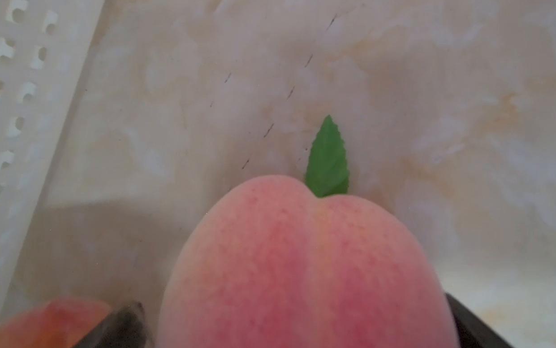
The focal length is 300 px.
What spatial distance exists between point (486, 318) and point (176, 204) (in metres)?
0.133

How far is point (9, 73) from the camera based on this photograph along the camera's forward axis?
0.289 feet

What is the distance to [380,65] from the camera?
0.113 m

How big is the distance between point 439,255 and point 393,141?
0.046 meters

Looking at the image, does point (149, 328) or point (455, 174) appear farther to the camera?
point (149, 328)

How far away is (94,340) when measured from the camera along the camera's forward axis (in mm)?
83

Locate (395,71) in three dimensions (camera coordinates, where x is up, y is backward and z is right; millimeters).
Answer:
(38, -113, 46)

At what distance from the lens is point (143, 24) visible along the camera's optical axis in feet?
0.398

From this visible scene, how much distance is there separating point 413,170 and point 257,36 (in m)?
0.080

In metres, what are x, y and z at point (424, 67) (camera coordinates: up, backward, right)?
(0.039, -0.112, 0.057)

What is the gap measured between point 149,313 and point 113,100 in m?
0.086

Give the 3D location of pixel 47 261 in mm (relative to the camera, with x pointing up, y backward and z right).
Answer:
(-35, -140, -102)

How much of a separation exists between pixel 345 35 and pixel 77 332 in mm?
133

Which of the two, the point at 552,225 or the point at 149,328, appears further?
the point at 149,328

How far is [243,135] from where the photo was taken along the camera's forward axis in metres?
0.123

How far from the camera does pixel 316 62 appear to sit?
0.116m

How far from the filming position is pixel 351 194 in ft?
0.400

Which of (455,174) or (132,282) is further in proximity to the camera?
(132,282)

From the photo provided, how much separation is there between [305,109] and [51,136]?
10.3 cm

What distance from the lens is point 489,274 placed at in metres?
0.121

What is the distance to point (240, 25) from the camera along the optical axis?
0.117 m
